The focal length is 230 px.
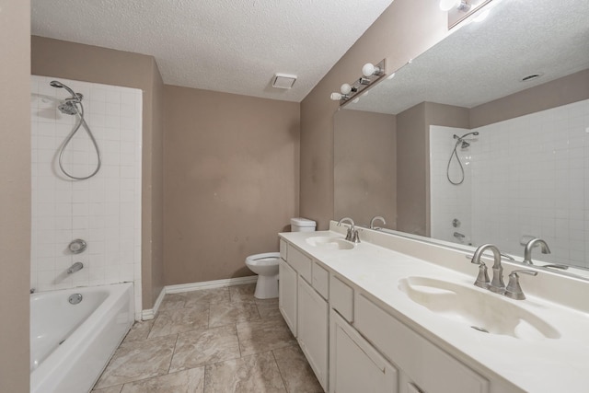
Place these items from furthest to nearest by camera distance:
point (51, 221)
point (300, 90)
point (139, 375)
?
point (300, 90) > point (51, 221) > point (139, 375)

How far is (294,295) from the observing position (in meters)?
1.64

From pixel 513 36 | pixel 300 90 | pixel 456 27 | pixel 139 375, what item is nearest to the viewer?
pixel 513 36

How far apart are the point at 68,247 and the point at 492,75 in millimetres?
2995

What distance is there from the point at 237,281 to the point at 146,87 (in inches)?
87.8

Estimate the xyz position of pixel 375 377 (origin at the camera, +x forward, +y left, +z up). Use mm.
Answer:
(808, -287, -646)

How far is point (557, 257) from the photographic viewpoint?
811mm

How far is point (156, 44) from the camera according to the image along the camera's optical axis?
1.88 meters

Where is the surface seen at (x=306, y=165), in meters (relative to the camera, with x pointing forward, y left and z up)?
(2.75, -0.15, 0.38)

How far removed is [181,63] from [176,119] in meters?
0.62

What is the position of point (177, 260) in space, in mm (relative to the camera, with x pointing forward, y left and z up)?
(2561, 1324, -717)

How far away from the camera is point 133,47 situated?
192cm

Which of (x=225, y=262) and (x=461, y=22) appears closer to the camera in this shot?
(x=461, y=22)

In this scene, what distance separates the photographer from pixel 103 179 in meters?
1.92

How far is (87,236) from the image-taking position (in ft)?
6.22

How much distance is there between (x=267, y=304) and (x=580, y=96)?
2429mm

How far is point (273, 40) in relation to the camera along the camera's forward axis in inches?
71.8

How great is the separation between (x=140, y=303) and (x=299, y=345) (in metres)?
1.45

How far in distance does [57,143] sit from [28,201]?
183 centimetres

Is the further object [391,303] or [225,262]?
[225,262]

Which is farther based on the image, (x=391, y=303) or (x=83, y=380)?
(x=83, y=380)

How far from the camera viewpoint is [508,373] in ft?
1.45

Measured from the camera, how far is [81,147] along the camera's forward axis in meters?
1.86
